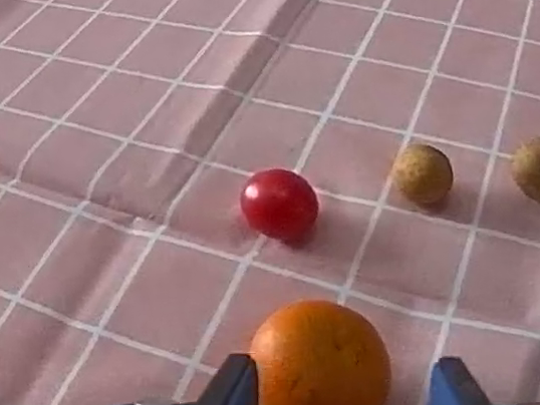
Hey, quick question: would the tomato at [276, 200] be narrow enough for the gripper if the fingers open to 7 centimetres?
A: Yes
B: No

A: Yes

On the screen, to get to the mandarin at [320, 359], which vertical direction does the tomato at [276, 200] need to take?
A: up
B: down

B: down

